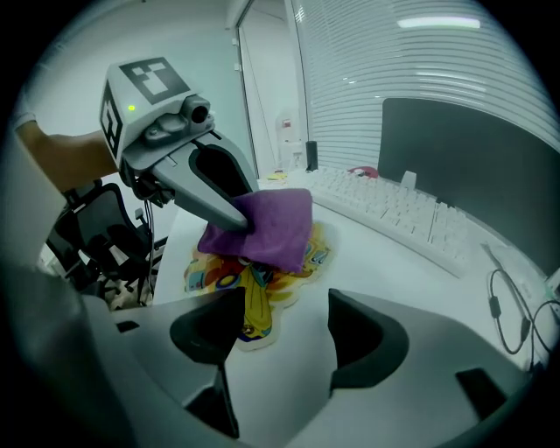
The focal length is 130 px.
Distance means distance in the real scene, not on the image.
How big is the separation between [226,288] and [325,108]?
27.50 inches

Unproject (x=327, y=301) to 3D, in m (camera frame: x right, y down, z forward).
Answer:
(0.042, 0.071, 0.107)

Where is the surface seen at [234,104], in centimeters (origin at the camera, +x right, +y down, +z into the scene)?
(-48.6, -124.9, 105.3)

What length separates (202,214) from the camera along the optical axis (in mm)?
110

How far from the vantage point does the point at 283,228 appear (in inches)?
4.41

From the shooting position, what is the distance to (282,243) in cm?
10.8

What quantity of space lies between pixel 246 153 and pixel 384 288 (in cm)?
164.0

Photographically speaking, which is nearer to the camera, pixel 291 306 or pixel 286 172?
pixel 291 306

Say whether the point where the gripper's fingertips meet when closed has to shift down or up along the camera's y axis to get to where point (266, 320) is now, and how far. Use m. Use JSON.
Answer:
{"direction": "down", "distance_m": 0.030}

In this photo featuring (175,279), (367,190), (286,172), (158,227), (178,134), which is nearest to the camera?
(178,134)

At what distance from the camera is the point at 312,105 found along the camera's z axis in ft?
1.60

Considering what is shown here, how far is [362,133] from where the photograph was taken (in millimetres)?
378

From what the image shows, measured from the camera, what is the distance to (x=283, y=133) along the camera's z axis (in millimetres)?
1627

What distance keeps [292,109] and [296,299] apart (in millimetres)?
2053

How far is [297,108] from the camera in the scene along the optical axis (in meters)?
1.40

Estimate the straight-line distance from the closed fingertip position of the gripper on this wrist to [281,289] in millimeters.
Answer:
22

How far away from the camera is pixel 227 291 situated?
9.5 cm

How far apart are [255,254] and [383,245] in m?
0.17

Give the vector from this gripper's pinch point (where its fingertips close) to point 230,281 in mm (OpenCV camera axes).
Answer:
(-50, 10, 28)

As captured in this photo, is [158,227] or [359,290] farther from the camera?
[158,227]

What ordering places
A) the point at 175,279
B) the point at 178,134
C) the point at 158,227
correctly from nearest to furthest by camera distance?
1. the point at 178,134
2. the point at 175,279
3. the point at 158,227

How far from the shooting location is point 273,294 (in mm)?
119

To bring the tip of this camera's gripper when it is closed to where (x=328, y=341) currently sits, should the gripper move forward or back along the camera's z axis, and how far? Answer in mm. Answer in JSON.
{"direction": "back", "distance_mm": 27}

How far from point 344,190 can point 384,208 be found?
0.273ft

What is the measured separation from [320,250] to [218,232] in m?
0.12

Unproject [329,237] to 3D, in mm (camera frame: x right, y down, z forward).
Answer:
(67, 19, 179)

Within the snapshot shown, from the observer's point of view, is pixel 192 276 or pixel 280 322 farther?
pixel 192 276
